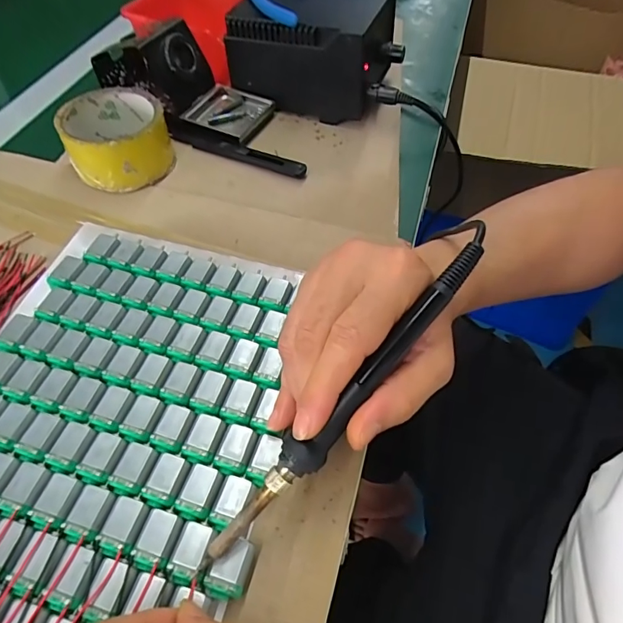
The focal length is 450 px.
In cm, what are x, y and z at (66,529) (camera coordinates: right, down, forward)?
(-12.2, 10.8, 22.6)

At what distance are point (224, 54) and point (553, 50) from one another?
105.5 cm

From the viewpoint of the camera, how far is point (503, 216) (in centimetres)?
33.3

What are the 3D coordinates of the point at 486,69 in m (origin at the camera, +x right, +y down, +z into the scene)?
(0.285, -0.394, 0.740)

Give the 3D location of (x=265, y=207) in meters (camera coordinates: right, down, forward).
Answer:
(-0.039, -0.087, 0.380)

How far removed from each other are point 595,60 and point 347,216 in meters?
1.139

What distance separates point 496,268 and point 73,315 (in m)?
0.278

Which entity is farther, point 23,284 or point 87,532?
point 23,284

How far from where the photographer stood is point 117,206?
37.7 centimetres

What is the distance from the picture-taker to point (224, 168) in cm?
40.5

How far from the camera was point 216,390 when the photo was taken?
10.69 inches

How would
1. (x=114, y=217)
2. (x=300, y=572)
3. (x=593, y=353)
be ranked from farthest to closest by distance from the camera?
(x=593, y=353)
(x=114, y=217)
(x=300, y=572)

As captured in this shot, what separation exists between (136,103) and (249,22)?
122mm

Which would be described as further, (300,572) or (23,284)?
(23,284)

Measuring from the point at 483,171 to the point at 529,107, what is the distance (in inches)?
8.14

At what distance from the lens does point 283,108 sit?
0.456 meters

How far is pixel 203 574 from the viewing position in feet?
0.710

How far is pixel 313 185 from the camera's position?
40.2 centimetres

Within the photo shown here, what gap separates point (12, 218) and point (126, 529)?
0.277 m

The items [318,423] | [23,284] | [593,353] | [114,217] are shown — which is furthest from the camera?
[593,353]

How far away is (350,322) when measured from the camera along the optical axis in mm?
214

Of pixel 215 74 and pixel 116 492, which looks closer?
pixel 116 492

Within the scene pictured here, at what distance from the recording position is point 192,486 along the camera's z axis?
241 mm
